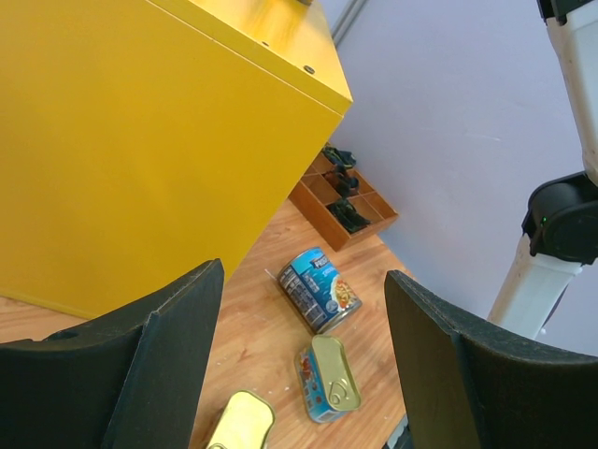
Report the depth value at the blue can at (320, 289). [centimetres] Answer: 53.2 cm.
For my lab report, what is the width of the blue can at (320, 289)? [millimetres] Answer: 114 mm.
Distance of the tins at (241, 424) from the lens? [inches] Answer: 14.3 in.
